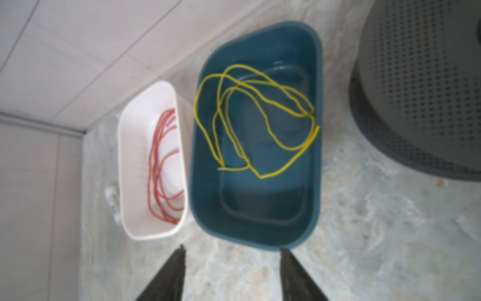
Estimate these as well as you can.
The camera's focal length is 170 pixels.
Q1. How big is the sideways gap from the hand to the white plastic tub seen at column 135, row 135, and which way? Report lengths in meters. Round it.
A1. Left 0.20 m.

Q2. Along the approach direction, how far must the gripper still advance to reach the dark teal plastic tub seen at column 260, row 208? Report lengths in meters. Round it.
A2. 0.13 m.

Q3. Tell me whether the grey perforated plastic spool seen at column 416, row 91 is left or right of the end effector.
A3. Right.

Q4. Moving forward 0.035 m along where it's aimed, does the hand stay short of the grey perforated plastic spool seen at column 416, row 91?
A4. Yes.

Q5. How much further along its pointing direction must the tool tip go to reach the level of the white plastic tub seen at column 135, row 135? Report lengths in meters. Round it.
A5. 0.29 m.

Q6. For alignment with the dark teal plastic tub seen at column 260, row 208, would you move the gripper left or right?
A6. Right.

